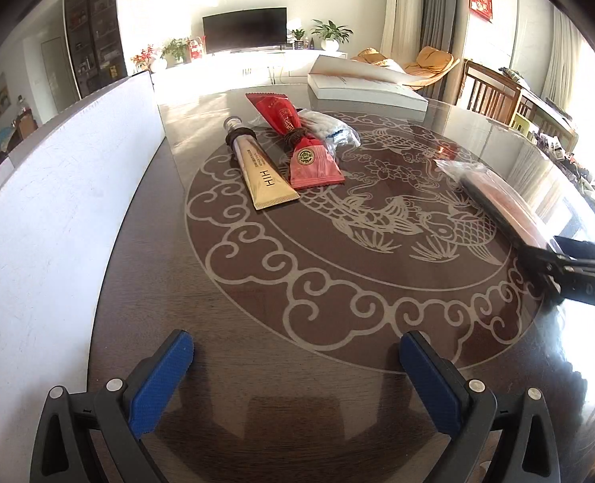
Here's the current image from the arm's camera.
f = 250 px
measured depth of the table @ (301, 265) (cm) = 15.2
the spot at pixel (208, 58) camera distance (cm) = 198.8
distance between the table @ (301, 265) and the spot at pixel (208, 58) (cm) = 289.3
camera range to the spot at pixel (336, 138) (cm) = 21.1
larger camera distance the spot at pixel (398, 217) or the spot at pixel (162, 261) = spot at pixel (398, 217)
